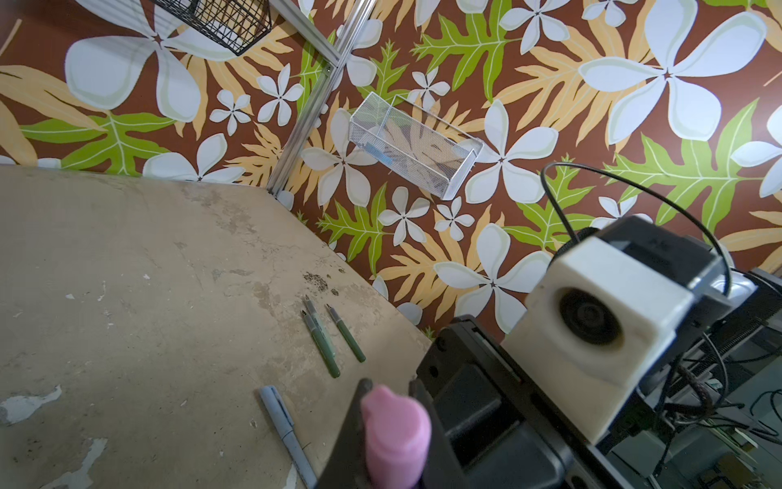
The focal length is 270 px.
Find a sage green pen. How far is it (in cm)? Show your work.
Pixel: (332, 311)
Endpoints: (328, 304), (363, 361)
Apparent span = √((363 - 328)² + (361 - 304)²) = 67 px
Real span ≈ 11.9 cm
Depth = focal length · real span / apparent span = 270 · 11.9 / 67 = 48.0 cm
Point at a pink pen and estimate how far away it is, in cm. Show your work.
Pixel: (397, 423)
Endpoints: (365, 439), (431, 433)
Apparent span = √((431 - 365)² + (439 - 433)²) = 66 px
Real span ≈ 1.4 cm
Depth = focal length · real span / apparent span = 270 · 1.4 / 66 = 5.7 cm
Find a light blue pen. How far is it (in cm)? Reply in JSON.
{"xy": [270, 396], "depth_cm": 31.3}
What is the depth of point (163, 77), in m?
0.47
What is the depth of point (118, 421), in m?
0.23
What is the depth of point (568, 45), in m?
0.57
